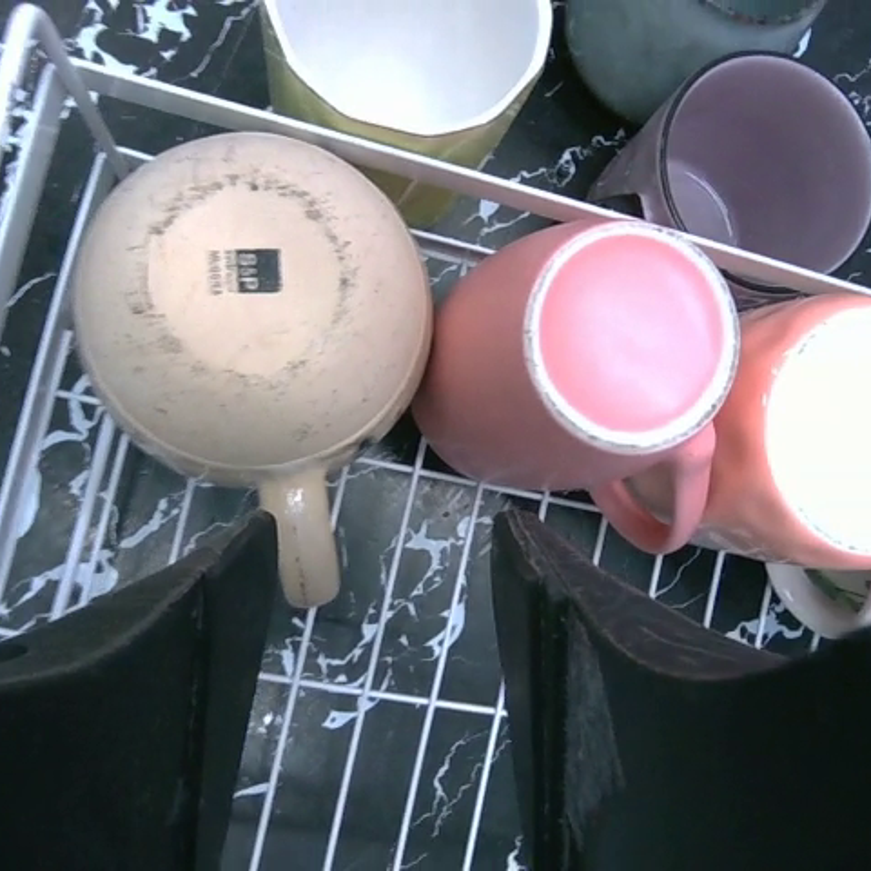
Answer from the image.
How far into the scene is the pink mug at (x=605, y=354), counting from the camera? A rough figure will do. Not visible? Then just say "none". Around 18 centimetres
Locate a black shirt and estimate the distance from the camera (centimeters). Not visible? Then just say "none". none
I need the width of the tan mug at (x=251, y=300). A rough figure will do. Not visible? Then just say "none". Around 9 centimetres
